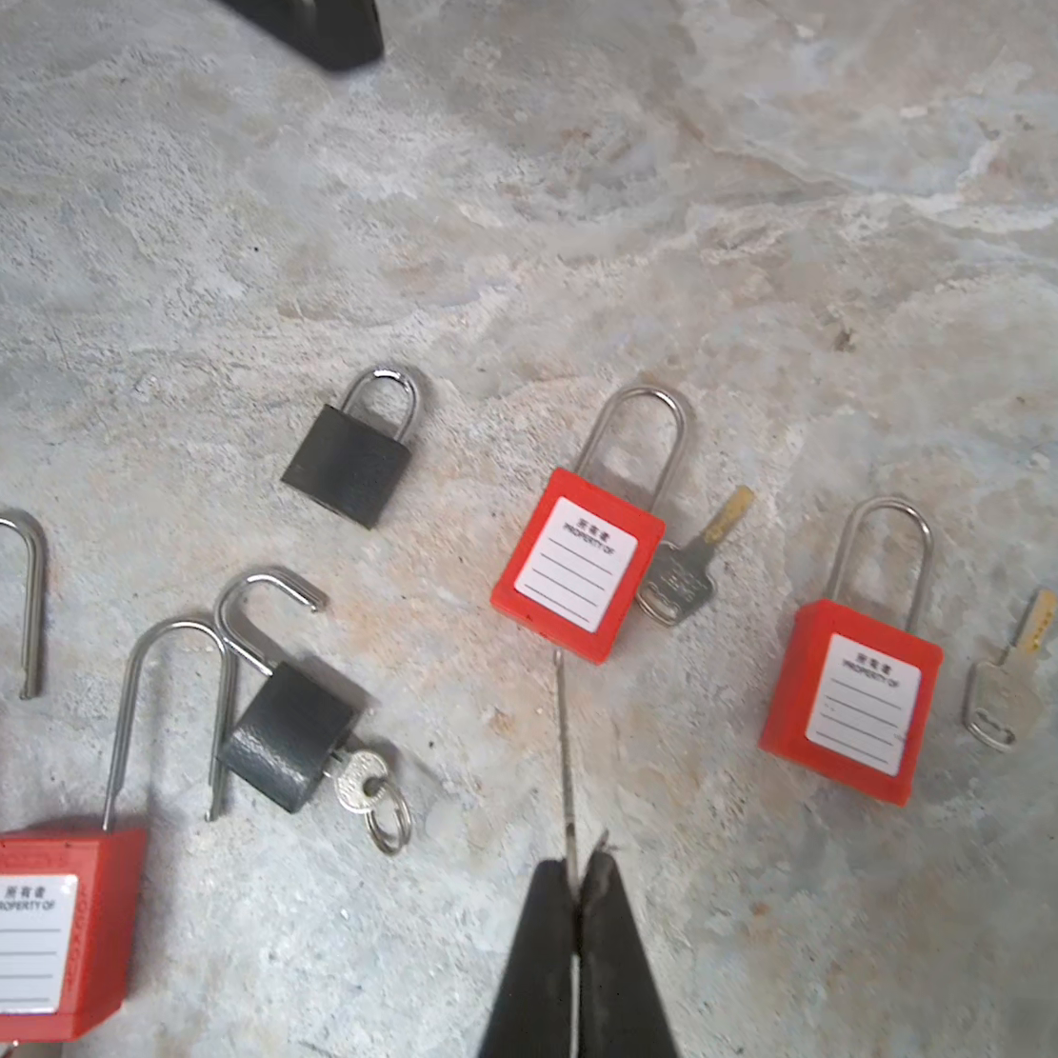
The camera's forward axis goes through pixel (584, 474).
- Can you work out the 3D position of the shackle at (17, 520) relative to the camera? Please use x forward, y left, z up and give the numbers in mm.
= (214, 180, 3)
